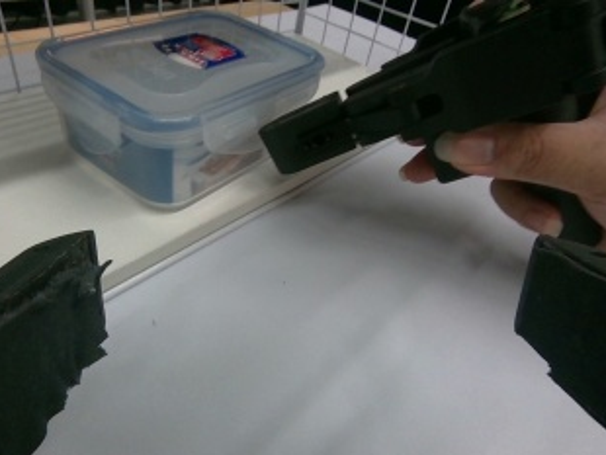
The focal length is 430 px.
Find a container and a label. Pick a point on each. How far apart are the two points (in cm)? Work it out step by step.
Container: at (167, 88), depth ≈ 18.2 cm
Label: at (198, 51), depth ≈ 21.2 cm
Difference in the image plane ≈ 3.0 cm
Depth difference = 21.2 - 18.2 = 3.0 cm
Straight-line distance = √(difference in the image plane² + depth difference²) = √(3.0² + 3.0²) = 4.2 cm
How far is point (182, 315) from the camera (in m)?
0.175
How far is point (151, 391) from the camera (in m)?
0.150
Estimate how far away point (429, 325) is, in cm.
19.1
